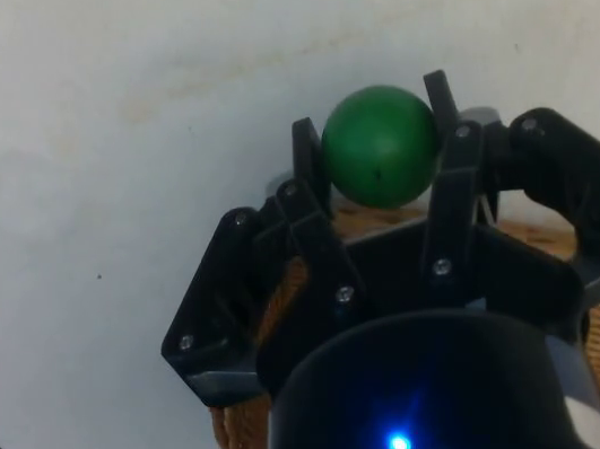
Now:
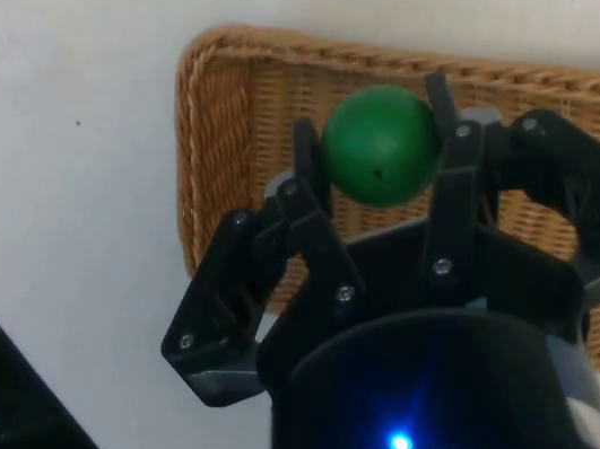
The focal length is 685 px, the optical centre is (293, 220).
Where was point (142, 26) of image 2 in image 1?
[169, 187]
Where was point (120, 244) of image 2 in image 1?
[142, 393]
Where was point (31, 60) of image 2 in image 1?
[50, 219]
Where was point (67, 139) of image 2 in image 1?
[87, 293]
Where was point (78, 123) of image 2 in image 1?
[99, 278]
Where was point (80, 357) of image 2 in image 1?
out of view
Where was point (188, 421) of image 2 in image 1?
out of view
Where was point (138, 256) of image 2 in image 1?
[161, 406]
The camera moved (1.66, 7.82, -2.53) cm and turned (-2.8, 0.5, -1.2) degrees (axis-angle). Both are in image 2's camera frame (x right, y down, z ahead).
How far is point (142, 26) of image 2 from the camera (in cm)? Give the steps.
In image 1: (169, 187)
Lens distortion: small
Corrected for the turn = (169, 187) rotated by (2.8, -0.5, 1.2) degrees = (163, 151)
Parallax in y = 151 - 26 = 125 px
Pixels from centre = 151 - 220 = -69 px
Depth = (focal length × move down - pixels from centre × move ahead) / parallax = (685 × 7.82 - (-69) × (-2.53)) / 125 = (5356.7 - 174.57) / 125 = 5182.13 / 125 = 41.5 cm
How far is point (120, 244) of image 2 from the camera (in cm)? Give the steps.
In image 1: (142, 393)
Lens distortion: small
Corrected for the turn = (142, 393) rotated by (2.8, -0.5, 1.2) degrees = (134, 355)
Parallax in y = 355 - 244 = 111 px
Pixels from centre = 355 - 220 = 135 px
Depth = (focal length × move down - pixels from centre × move ahead) / parallax = (685 × 7.82 - 135 × (-2.53)) / 111 = (5356.7 - (-341.55)) / 111 = 5698.25 / 111 = 51.3 cm
